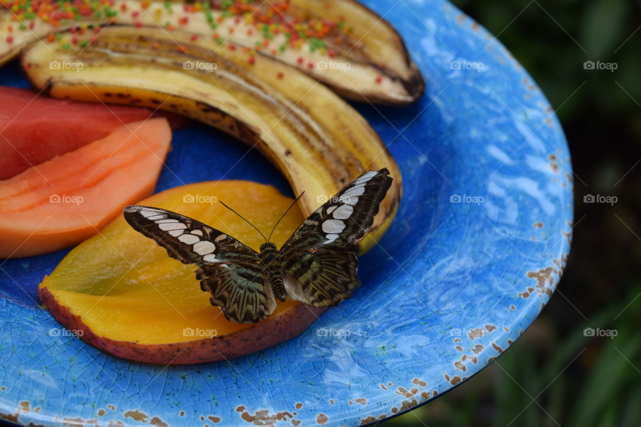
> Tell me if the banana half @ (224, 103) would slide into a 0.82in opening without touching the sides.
Nope
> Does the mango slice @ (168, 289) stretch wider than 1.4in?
Yep
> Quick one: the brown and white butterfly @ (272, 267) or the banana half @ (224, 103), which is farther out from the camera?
The banana half
